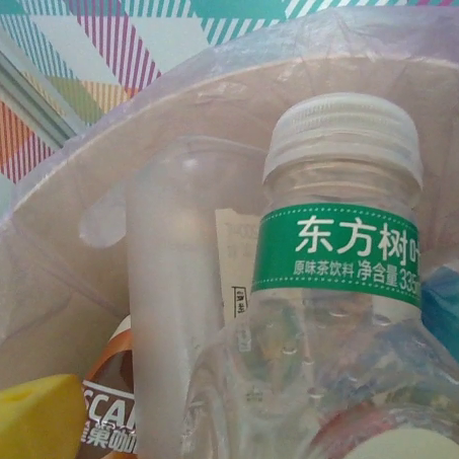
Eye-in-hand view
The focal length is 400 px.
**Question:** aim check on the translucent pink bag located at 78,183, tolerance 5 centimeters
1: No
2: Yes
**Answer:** 1: No

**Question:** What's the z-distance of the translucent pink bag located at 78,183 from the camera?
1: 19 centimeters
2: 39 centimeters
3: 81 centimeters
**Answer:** 1: 19 centimeters

